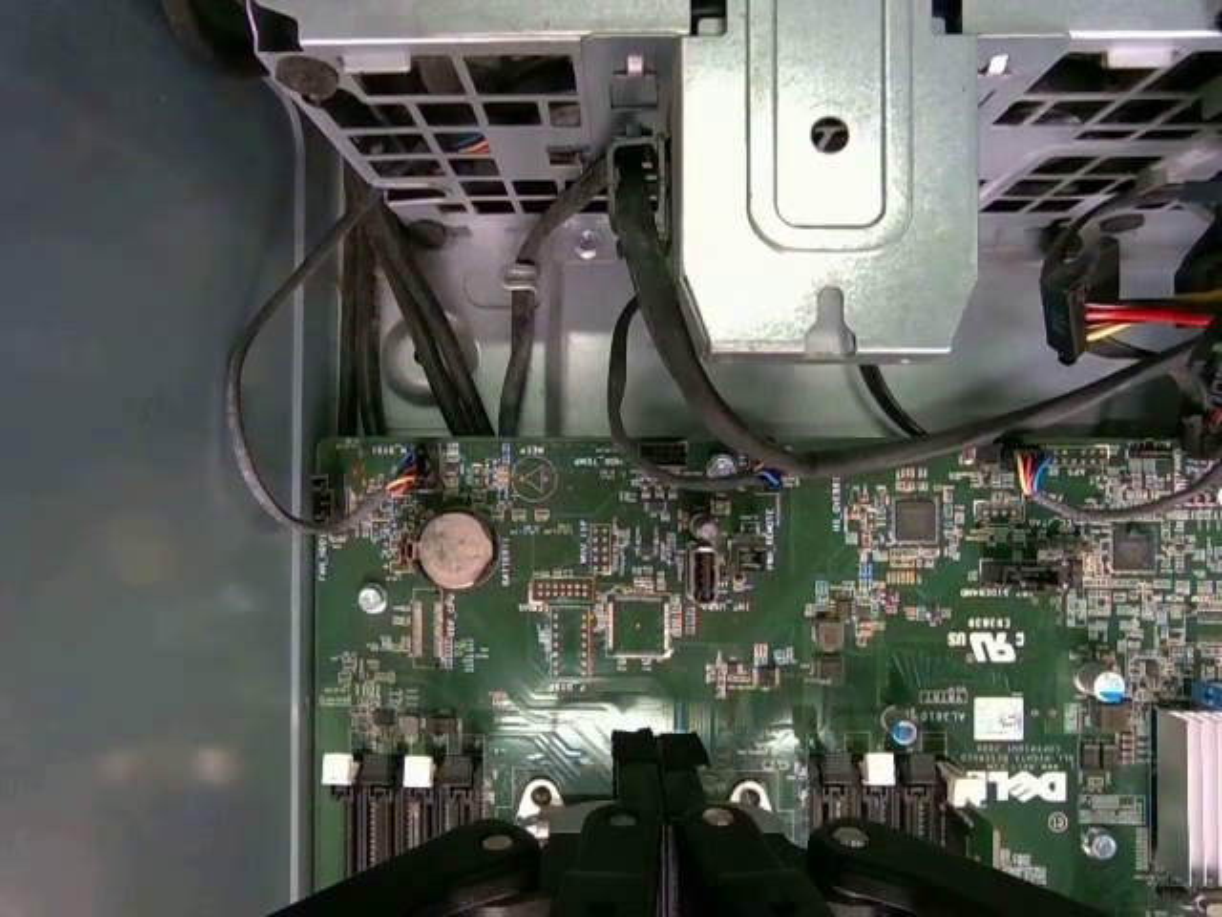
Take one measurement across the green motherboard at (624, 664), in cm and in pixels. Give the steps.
Physical size ~ 23.5 cm
Edge pixels: (315, 654), (1191, 685)
Size in the image = sqrt((1191 - 315)**2 + (685 - 654)**2) = 877 px
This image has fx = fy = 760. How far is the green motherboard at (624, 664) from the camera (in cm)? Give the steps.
Distance from the camera = focal length * physical size / size in the image = 760 * 23.5 / 877 = 20.4 cm
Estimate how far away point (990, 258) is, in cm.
21.6
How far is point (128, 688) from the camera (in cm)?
13.3
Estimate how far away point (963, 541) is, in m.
0.201
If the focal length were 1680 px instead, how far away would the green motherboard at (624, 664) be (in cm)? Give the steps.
Distance from the camera = focal length * physical size / size in the image = 1680 * 23.5 / 877 = 45.0 cm
